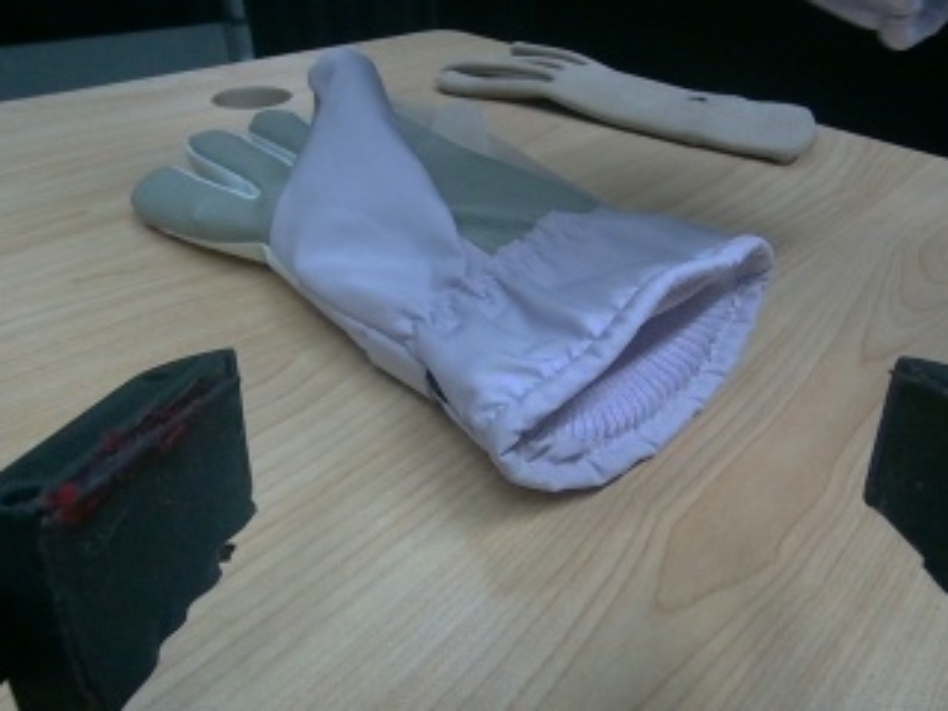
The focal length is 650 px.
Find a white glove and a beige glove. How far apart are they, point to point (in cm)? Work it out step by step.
White glove: pixel (570, 330), depth: about 16.2 cm
Beige glove: pixel (762, 128), depth: about 37.4 cm
Difference in the image plane: about 18.6 cm
Depth difference = 37.4 - 16.2 = 21.2 cm
Total distance = sqrt(difference in the image plane^2 + depth difference^2) = sqrt(18.6^2 + 21.2^2) = 28.2 cm
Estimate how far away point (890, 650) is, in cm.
13.5
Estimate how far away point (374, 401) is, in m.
0.191
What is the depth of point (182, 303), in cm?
22.7
